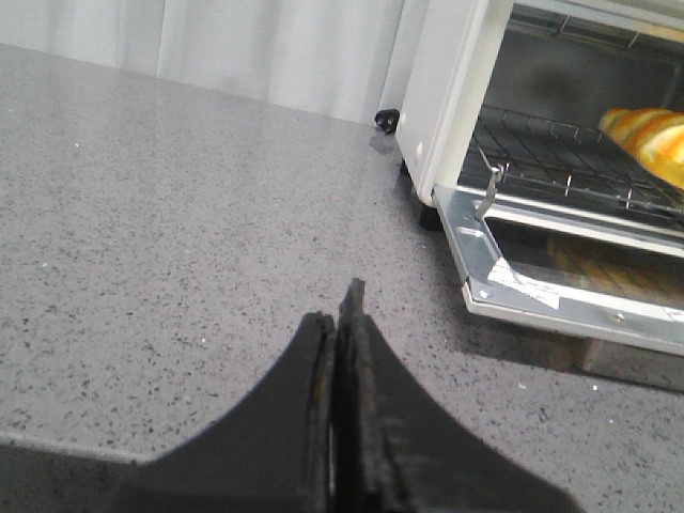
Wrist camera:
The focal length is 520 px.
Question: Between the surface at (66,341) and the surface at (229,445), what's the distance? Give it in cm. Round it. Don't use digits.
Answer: Nineteen centimetres

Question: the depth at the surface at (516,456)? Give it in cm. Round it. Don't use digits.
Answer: Twenty-two centimetres

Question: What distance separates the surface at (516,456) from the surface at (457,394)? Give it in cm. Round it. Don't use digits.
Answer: Four centimetres

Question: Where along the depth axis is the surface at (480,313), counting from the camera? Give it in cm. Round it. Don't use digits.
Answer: Twenty-seven centimetres

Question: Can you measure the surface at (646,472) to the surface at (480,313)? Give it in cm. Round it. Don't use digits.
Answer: Ten centimetres

